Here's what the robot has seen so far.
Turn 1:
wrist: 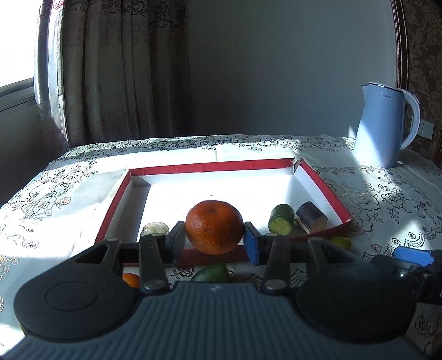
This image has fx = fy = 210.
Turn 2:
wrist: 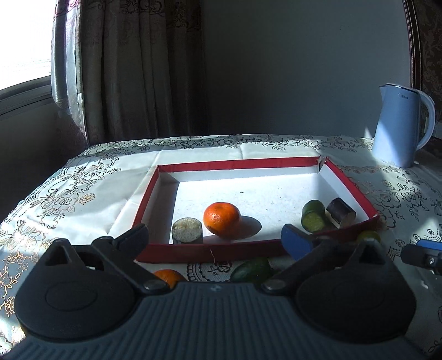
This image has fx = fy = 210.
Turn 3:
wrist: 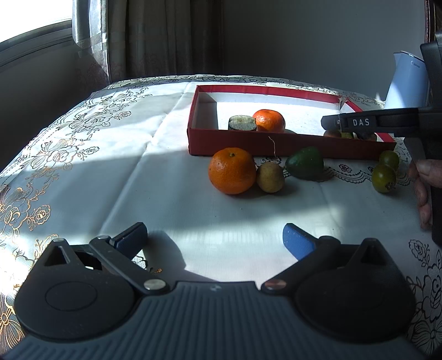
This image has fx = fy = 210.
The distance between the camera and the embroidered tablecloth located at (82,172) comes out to 212 millimetres.
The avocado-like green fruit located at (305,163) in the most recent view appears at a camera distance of 197 millimetres.
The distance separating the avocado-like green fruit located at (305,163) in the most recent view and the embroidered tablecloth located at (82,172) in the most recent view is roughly 253 millimetres.
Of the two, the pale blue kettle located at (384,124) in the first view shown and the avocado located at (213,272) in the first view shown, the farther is the pale blue kettle.
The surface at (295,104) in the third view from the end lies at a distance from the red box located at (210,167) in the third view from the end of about 998 millimetres.
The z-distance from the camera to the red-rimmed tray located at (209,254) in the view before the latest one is 201 millimetres.
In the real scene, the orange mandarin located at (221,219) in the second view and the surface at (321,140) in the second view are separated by 518 millimetres, point to point.
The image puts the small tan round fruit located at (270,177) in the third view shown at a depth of 179 millimetres.
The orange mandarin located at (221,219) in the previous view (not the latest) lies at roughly 233 millimetres from the camera.
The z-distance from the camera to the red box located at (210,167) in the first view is 369 millimetres.
